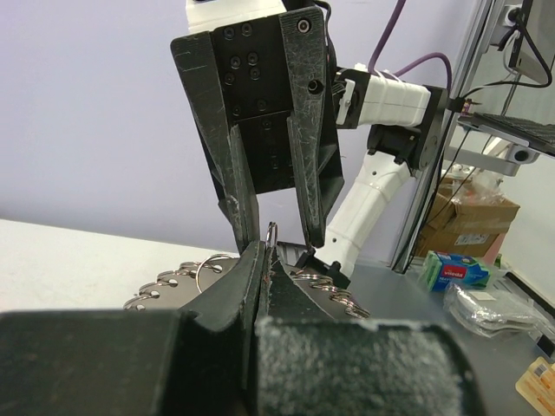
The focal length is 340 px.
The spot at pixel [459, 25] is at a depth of sixty-six centimetres.
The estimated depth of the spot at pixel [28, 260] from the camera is sixty-four centimetres.
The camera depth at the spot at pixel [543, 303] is two hundred thirty-six centimetres.
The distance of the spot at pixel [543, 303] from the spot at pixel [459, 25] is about two hundred fifty centimetres.
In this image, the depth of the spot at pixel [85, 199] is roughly seventy-nine centimetres.
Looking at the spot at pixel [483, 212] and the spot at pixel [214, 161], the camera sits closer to the spot at pixel [214, 161].
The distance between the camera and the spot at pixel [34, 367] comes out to three centimetres.
